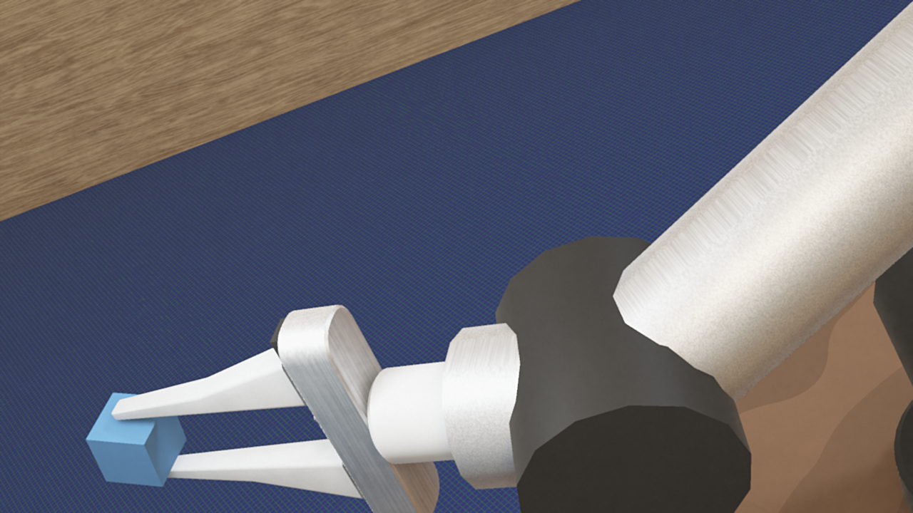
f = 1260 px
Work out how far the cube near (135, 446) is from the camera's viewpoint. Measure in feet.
2.2 ft
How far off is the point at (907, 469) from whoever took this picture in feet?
2.4 ft
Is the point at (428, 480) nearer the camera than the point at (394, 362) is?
Yep
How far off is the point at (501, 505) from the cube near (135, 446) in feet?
3.9 ft
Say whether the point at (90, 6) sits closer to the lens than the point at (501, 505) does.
Nope
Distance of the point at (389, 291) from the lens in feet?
7.4 ft
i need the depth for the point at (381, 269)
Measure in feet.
7.6 ft
